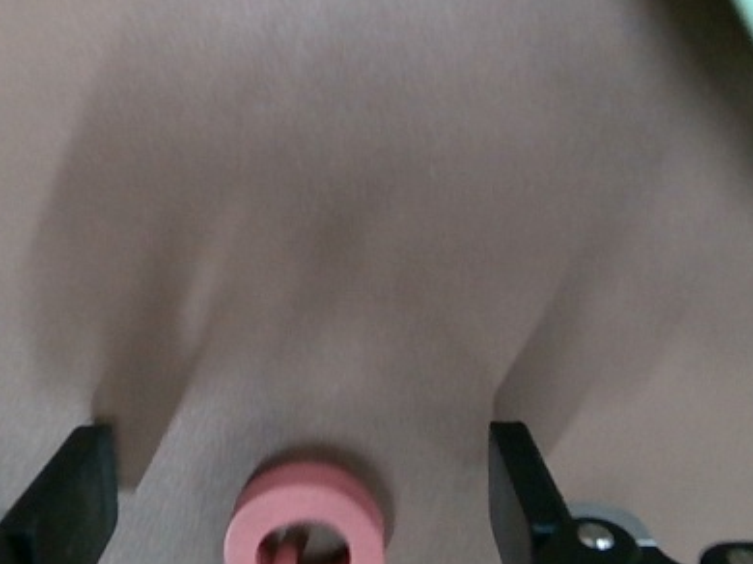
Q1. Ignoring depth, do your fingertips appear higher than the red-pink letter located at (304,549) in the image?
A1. yes

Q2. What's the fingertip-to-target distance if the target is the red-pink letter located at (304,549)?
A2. 0.021 m

